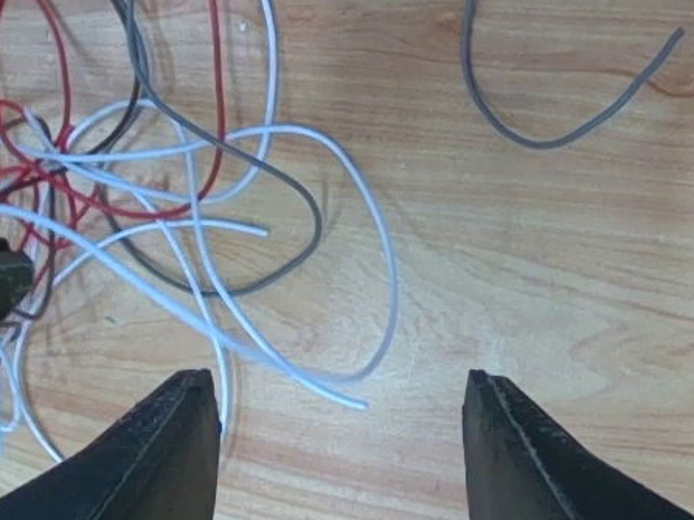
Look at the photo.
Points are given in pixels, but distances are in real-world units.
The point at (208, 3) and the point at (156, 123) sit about 0.04 m from each other.
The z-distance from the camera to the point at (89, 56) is 0.31 m.
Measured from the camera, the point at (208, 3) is 0.30 m away.
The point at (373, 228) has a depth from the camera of 0.29 m.
